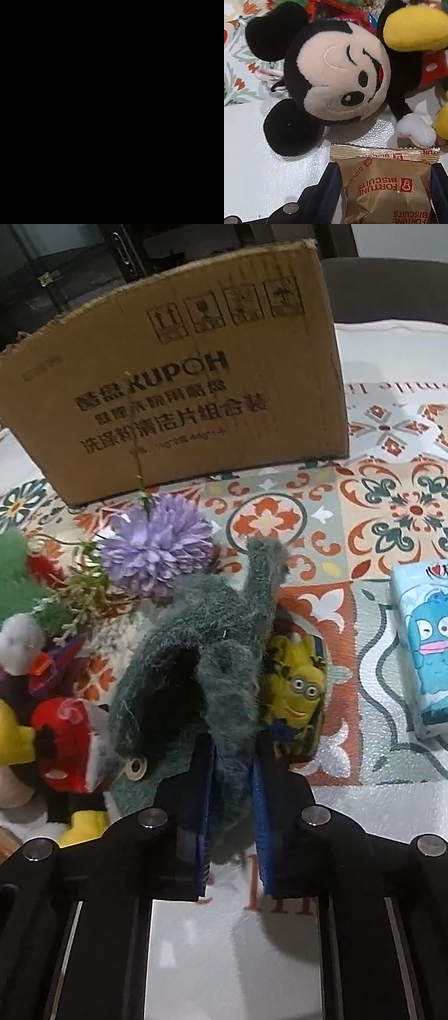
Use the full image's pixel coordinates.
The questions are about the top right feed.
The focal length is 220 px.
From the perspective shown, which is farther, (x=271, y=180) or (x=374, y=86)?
(x=271, y=180)

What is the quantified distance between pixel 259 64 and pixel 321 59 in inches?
3.69

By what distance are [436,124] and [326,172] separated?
75mm

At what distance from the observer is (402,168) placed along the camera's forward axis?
10.1 cm

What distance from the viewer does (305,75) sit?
104 mm

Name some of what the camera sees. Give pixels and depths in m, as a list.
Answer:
- mouse plush (338, 72): 0.103 m
- gold biscuit packet (387, 198): 0.091 m

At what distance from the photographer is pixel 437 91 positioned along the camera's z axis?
6.15 inches

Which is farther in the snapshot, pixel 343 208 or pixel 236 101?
pixel 236 101

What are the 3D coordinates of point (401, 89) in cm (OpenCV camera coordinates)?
(4.2, -1.5, 13.4)

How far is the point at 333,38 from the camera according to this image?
0.10m

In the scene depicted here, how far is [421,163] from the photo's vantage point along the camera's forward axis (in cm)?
10.7

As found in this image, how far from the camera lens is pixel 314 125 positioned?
133mm

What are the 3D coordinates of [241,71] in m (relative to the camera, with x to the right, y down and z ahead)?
(-0.084, -0.034, 0.172)

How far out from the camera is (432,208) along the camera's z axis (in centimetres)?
9.1

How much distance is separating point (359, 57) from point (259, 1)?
17.0 cm

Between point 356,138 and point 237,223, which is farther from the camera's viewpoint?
point 356,138

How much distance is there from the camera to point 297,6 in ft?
0.36

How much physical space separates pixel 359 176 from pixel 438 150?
0.179ft
